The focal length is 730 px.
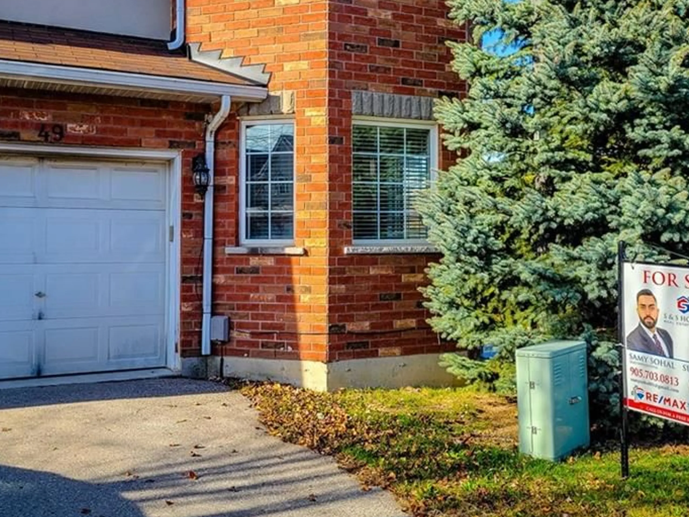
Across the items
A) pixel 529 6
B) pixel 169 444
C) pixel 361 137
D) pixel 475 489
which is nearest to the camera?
pixel 475 489

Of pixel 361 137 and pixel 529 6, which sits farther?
pixel 361 137

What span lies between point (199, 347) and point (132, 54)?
3.43 meters

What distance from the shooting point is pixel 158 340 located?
848cm

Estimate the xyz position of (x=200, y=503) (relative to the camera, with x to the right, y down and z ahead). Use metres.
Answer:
(-0.93, 1.58, 4.76)

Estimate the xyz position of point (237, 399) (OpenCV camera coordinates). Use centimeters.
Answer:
(-107, 141, 737)

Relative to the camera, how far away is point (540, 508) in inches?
185

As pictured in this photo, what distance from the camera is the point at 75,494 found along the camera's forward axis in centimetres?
481

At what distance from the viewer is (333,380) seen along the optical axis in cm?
797

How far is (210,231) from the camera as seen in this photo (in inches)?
330

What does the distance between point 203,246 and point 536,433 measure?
4382 millimetres

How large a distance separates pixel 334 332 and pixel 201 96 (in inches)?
118

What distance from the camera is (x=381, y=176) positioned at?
27.9 ft

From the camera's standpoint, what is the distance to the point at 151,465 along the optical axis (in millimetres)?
5426

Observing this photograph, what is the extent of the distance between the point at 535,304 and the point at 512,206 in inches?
37.2

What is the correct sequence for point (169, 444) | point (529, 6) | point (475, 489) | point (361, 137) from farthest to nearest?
point (361, 137) > point (529, 6) > point (169, 444) > point (475, 489)

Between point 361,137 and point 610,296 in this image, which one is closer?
point 610,296

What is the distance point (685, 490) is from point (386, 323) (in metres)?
3.85

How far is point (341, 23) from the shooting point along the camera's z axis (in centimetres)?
816

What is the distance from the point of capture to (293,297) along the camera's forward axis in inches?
320

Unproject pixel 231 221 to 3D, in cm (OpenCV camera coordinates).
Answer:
(-130, -43, 841)

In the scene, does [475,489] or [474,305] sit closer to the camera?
[475,489]

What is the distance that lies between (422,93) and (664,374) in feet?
15.5
